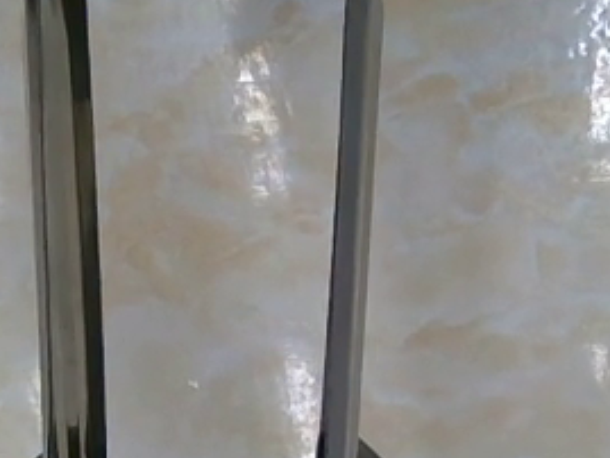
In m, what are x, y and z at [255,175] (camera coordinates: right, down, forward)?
(-0.013, -0.013, 0.221)

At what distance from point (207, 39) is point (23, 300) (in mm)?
96

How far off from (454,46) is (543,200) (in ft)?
0.147

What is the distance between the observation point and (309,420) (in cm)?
26.4

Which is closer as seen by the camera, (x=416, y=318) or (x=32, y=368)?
(x=416, y=318)

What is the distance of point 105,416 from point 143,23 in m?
0.126

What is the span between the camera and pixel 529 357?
244 millimetres

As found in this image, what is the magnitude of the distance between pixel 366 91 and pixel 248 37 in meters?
0.029

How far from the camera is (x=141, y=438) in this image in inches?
10.77

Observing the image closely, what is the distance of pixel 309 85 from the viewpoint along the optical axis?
0.208 m

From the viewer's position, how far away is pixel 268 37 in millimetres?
203

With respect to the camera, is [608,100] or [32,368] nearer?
[608,100]

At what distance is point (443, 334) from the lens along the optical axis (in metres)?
0.242

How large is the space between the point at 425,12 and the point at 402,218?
0.168 ft

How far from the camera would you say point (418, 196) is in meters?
0.221

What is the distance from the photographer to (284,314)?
24.3 centimetres

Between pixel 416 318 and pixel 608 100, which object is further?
pixel 416 318

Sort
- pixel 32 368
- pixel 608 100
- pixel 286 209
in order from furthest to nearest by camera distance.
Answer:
pixel 32 368 → pixel 286 209 → pixel 608 100

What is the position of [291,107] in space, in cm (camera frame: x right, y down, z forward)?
(-0.3, -2.8, 21.1)

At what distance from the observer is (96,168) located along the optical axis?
0.229 metres

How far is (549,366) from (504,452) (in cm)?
3.5

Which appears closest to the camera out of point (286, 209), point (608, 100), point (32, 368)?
point (608, 100)

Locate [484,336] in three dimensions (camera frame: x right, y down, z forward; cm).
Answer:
(4.8, 2.9, 24.2)
